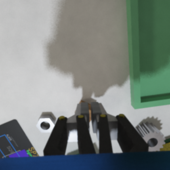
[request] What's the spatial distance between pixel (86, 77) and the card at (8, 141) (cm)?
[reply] approx 13.5 cm
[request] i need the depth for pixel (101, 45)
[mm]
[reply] Estimated at 165 mm.
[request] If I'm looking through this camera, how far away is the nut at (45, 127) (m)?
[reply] Roughly 0.187 m.
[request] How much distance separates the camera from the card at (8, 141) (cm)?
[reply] The camera is 19.5 cm from the card at (8, 141).
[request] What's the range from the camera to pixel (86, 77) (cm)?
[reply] Somewhere near 17.5 cm.
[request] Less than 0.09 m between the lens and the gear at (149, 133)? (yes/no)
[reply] No
